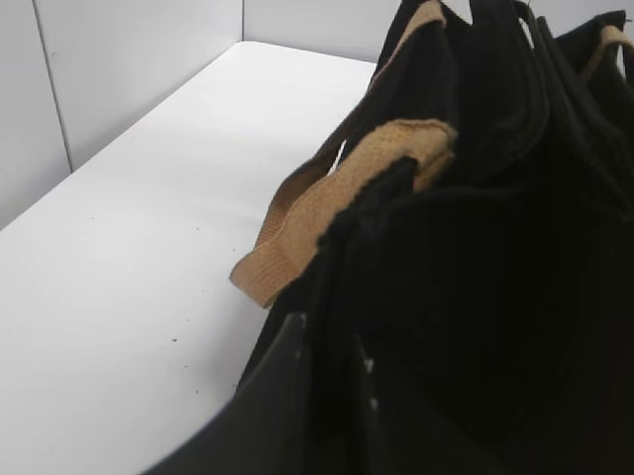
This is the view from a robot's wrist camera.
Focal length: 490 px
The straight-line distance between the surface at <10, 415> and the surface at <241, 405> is 0.191 m.
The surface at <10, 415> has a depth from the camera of 0.216 m.
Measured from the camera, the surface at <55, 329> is 0.258 m away.
